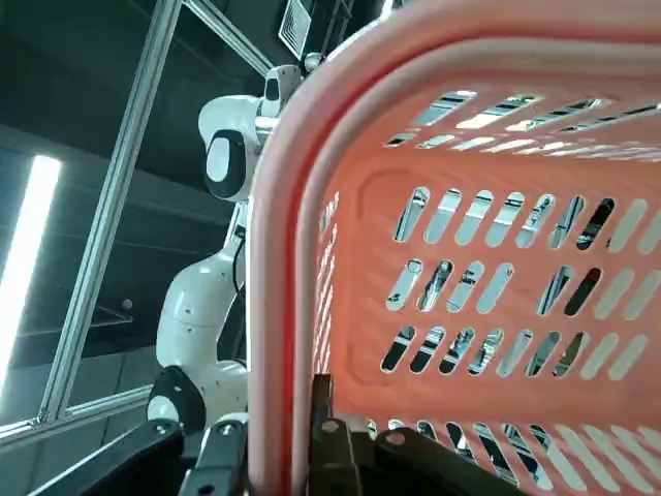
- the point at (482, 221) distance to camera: 23.5 centimeters
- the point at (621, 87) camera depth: 8.6 centimeters
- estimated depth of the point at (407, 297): 24.3 centimeters
